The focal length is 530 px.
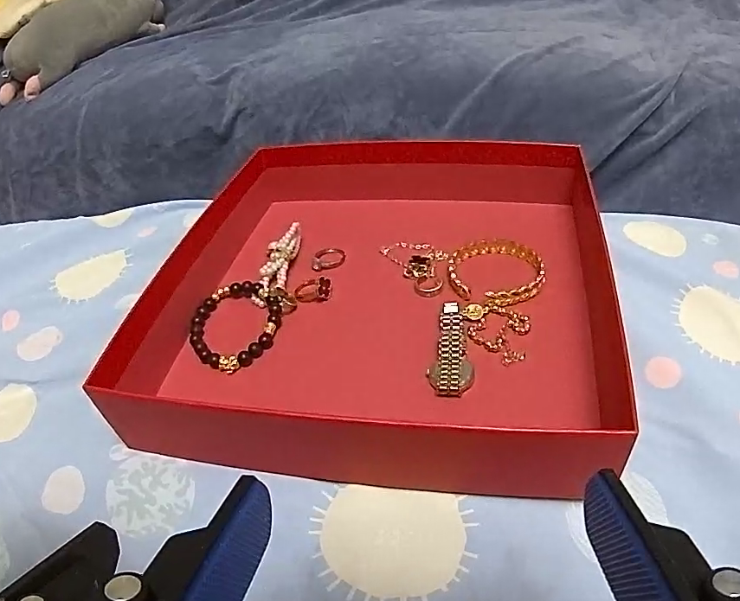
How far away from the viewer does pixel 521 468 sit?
190 mm

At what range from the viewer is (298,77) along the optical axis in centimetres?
77.5

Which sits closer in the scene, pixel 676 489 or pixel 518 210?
pixel 676 489

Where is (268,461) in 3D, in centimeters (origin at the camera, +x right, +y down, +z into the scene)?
(-4.6, 7.0, 22.5)

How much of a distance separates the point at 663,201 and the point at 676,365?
1.859 feet

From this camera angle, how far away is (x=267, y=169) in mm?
399

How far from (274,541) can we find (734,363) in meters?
0.25

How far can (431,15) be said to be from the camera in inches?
34.52

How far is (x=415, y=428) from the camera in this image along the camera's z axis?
0.18 m

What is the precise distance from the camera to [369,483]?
22.0 centimetres

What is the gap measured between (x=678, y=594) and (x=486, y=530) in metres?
0.15

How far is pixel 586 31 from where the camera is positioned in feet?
2.49

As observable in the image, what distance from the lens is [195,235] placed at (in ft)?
1.03

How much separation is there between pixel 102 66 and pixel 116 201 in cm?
31.6

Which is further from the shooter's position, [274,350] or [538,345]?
[274,350]

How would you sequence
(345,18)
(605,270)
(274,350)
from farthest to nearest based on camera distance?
(345,18) > (274,350) > (605,270)

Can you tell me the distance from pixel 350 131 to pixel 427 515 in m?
0.67

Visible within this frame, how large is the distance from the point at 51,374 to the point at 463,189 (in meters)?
0.31

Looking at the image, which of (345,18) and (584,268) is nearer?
(584,268)

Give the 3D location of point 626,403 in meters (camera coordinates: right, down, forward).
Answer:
(0.096, 0.038, 0.181)

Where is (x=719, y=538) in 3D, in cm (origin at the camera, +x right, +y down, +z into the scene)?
(14.6, 10.0, 17.3)

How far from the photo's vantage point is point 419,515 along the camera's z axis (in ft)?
0.68

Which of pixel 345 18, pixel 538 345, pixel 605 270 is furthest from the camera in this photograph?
pixel 345 18
